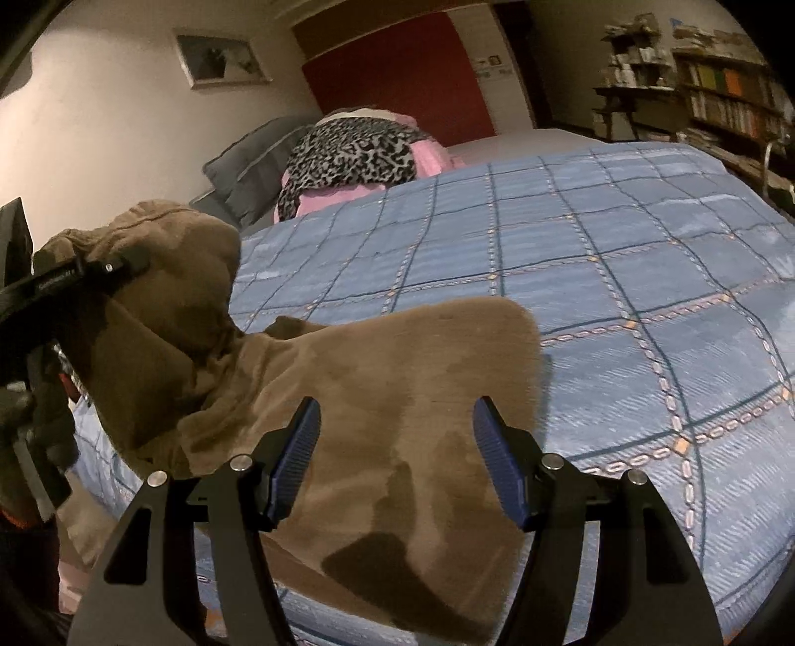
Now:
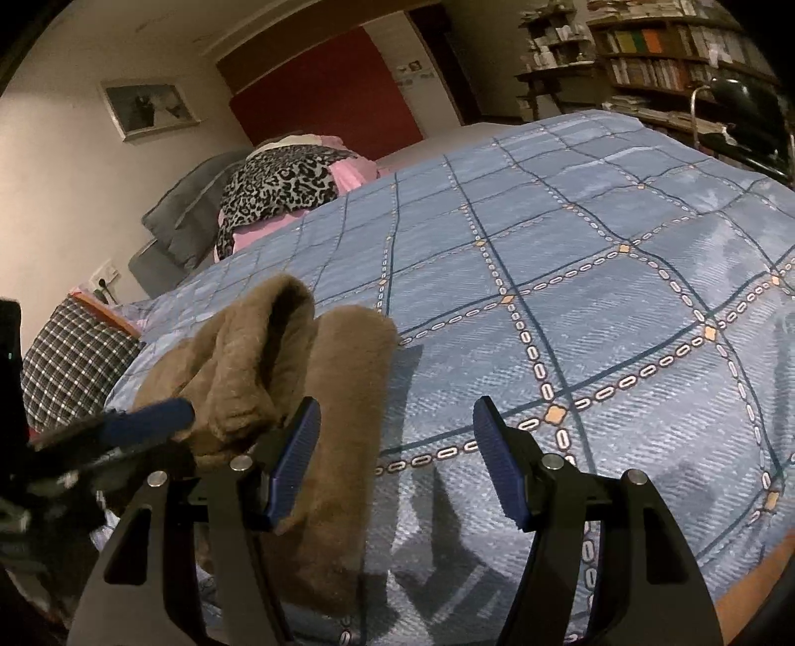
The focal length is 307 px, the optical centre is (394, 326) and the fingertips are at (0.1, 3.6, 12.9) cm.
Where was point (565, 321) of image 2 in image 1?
[685, 358]
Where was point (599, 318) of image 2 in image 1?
[712, 362]
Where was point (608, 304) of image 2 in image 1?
[718, 350]
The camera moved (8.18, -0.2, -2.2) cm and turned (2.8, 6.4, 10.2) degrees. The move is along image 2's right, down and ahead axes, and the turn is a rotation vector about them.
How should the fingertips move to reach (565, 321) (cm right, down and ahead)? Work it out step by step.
In image 1: (685, 358)
Lens distortion: too large to triangulate
Depth by eye ≈ 20.2 cm
Right of the camera ≈ 12.7 cm
Down from the camera ≈ -0.4 cm
Offset = (right, down, depth) - fingertips = (12.7, -0.4, 20.2) - (0.1, 3.6, 12.9) = (12.6, -4.0, 7.3) cm
Between the fingers? no
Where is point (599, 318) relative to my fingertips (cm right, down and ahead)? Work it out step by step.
In image 1: (712, 362)
Lens distortion: too large to triangulate
Depth by eye ≈ 18.6 cm
Right of the camera ≈ 14.9 cm
Down from the camera ≈ -0.6 cm
Offset = (right, down, depth) - fingertips = (14.9, -0.6, 18.6) - (0.1, 3.6, 12.9) = (14.8, -4.2, 5.7) cm
Between the fingers? no
